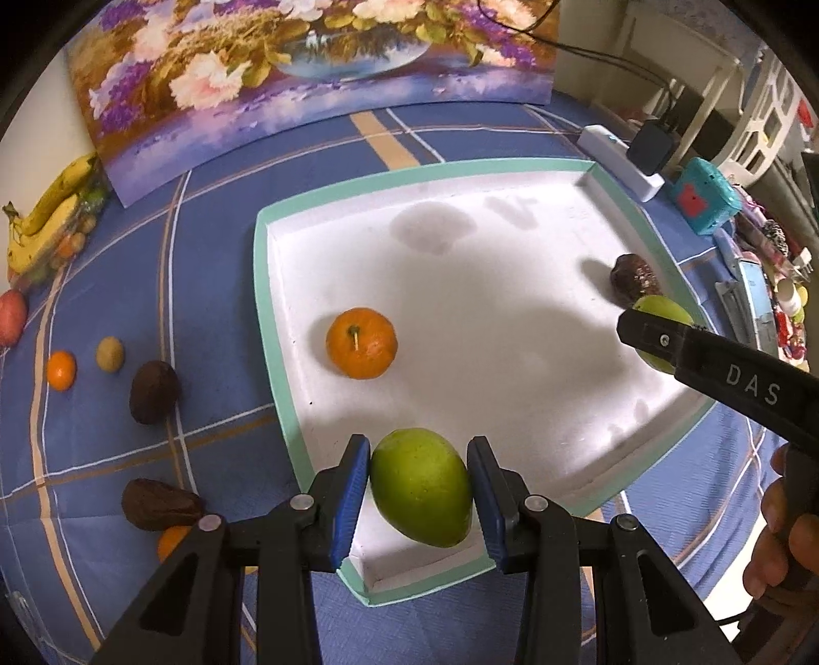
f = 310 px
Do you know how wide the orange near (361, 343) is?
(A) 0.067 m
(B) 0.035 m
(B)
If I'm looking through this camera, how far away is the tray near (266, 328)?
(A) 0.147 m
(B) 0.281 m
(A)
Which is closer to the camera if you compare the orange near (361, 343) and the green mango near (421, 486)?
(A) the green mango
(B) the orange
(A)
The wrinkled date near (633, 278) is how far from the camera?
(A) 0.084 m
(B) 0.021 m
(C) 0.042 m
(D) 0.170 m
(D)
